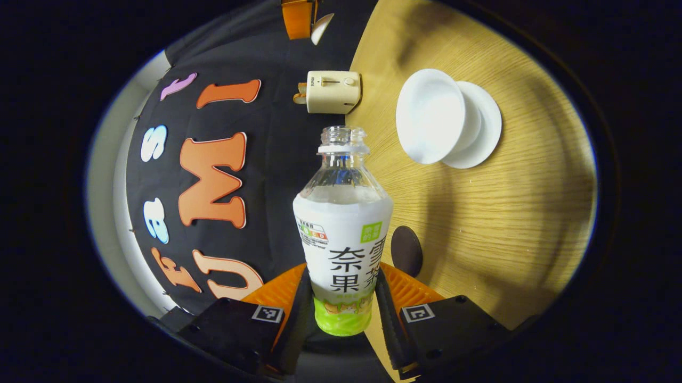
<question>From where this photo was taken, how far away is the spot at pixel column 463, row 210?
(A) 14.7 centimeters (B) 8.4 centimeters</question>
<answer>(A) 14.7 centimeters</answer>
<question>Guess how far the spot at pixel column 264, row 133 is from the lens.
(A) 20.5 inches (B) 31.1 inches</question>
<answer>(A) 20.5 inches</answer>
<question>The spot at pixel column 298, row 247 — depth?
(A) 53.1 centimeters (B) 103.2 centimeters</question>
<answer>(A) 53.1 centimeters</answer>
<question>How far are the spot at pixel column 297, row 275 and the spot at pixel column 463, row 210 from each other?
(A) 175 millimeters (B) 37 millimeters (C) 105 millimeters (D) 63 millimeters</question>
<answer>(A) 175 millimeters</answer>
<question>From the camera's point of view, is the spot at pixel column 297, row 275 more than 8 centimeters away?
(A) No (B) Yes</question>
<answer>(B) Yes</answer>
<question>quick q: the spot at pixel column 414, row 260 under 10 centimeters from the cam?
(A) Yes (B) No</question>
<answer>(B) No</answer>
